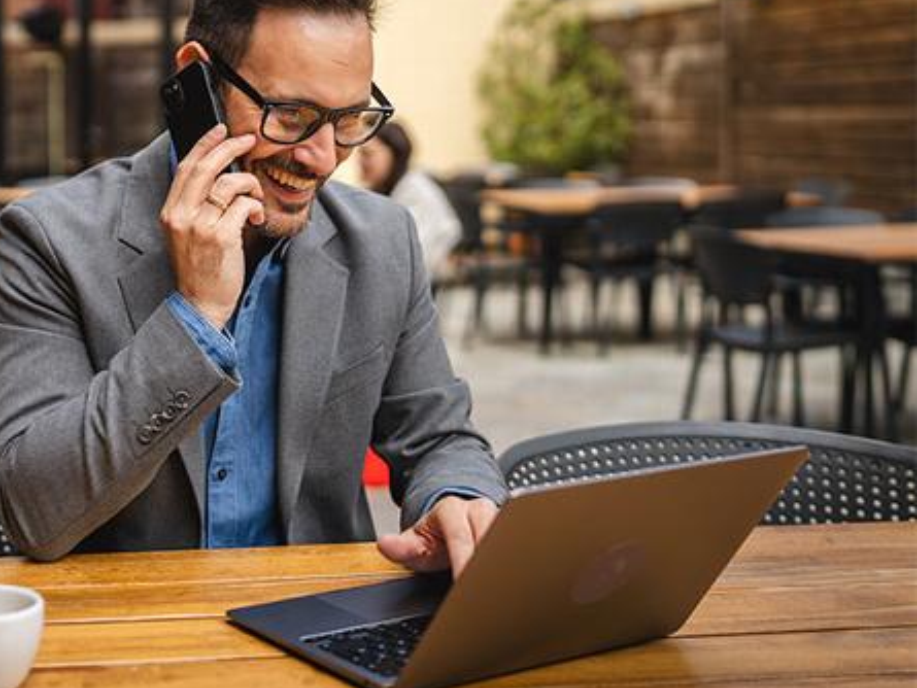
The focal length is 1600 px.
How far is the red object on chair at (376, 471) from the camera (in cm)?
297.3
